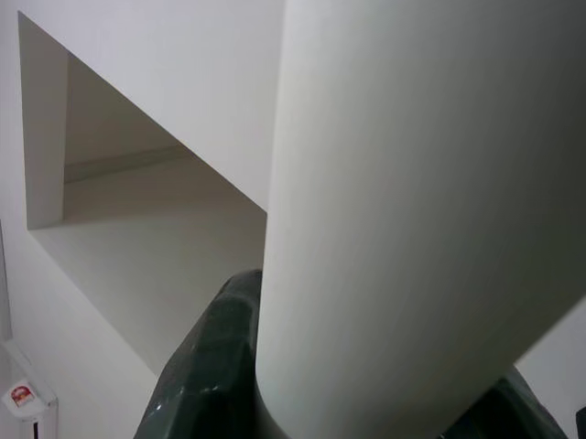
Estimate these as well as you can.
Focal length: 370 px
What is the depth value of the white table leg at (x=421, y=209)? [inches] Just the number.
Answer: 1.9
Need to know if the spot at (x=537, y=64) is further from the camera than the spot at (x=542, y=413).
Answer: Nope.
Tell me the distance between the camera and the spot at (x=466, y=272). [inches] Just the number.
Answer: 2.0
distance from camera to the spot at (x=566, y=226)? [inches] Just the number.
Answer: 1.9
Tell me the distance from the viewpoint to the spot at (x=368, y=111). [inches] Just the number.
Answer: 1.8
